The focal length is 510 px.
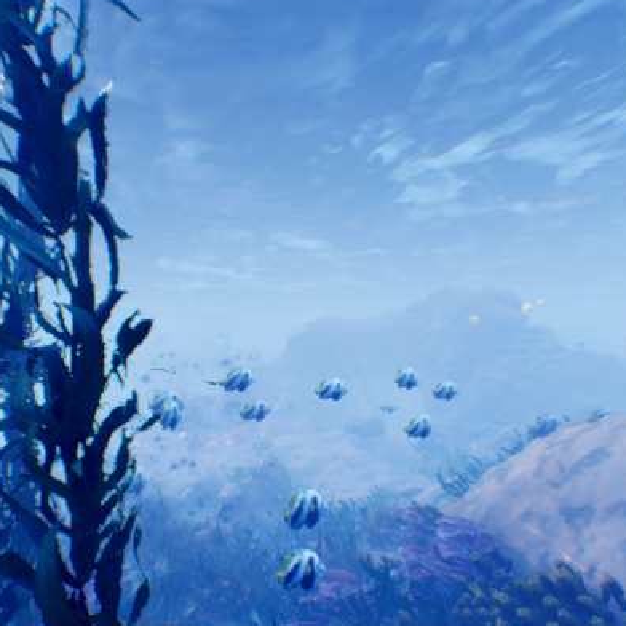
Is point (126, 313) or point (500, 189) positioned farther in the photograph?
point (126, 313)

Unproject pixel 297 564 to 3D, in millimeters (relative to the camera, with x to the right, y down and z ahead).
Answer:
(-189, 3065, 5841)

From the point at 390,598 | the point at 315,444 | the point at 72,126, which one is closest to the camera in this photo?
the point at 72,126

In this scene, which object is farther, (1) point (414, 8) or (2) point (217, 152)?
(2) point (217, 152)

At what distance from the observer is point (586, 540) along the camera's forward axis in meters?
7.28

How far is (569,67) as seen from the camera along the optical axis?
15.1 meters

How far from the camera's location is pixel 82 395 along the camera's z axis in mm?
2939

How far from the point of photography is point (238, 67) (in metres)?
14.1

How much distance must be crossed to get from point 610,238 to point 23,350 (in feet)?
117

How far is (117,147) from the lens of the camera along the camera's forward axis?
1787 centimetres

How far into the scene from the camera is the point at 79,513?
2.83 m

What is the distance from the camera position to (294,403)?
30.6 meters

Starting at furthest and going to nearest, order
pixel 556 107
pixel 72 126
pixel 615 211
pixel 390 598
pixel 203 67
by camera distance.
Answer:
pixel 615 211 → pixel 556 107 → pixel 203 67 → pixel 390 598 → pixel 72 126

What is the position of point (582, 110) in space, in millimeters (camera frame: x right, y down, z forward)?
(8306, -6101, 17335)

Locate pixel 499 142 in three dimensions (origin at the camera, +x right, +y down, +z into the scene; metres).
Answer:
(6.42, -5.75, 19.15)

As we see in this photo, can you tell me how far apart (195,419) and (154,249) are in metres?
11.1

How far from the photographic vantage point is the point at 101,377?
2.87 metres

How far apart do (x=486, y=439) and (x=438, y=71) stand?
13.8m

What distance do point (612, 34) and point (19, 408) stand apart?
15860mm

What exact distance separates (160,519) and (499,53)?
635 inches

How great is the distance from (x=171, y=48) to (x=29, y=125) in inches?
445

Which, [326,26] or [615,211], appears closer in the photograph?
[326,26]

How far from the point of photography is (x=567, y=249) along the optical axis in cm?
3457
